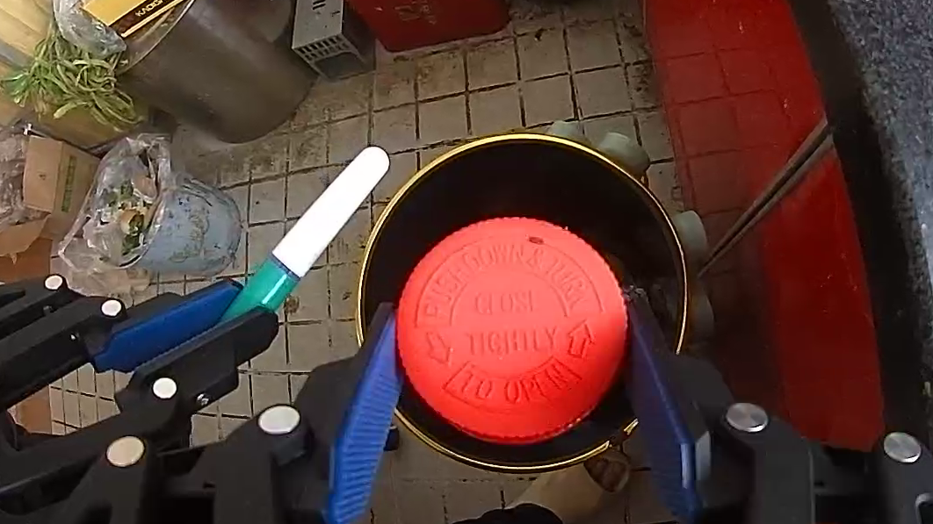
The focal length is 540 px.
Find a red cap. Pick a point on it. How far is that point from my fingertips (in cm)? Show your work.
Where the fingertips would meet: at (519, 334), depth: about 12.9 cm
Red cap: at (511, 342), depth: about 10.4 cm
Forward = object depth - fingertip depth = 10.4 - 12.9 = -2.5 cm
Right of the fingertips: about -0.2 cm
Down from the fingertips: about -0.5 cm
Distance = sqrt(forward^2 + right^2 + down^2) = sqrt((-2.5)^2 + (-0.2)^2 + (-0.5)^2) = 2.6 cm
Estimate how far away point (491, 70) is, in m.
1.00
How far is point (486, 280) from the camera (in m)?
0.11
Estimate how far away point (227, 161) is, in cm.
107.4
